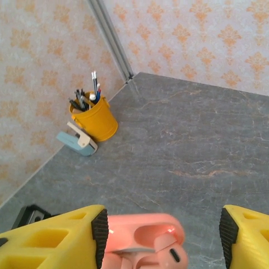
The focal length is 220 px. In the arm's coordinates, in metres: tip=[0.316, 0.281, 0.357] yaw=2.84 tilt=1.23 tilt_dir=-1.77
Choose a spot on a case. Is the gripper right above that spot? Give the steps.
Case: pixel (144, 241)
Spot straight below the gripper: (185, 246)
Error right in the picture ≈ -0.025 m
Error up in the picture ≈ 0.005 m
Picture right, in the arm's axes = (cos(yaw), sin(yaw)) = (cos(2.84), sin(2.84)) = (-0.955, 0.297)
Picture up, in the arm's axes = (-sin(yaw), cos(yaw)) = (-0.297, -0.955)
Move = error right × picture right + error up × picture up = -0.025 × (-0.955, 0.297) + 0.005 × (-0.297, -0.955) = (0.022, -0.012) m
Goal = tip + move = (0.316, 0.281) + (0.022, -0.012) = (0.338, 0.269) m
Distance to move = √(0.022² + (-0.012)²) = 0.025 m
Lined up (within 0.02 m)? 0.025 ≥ 0.02, so no
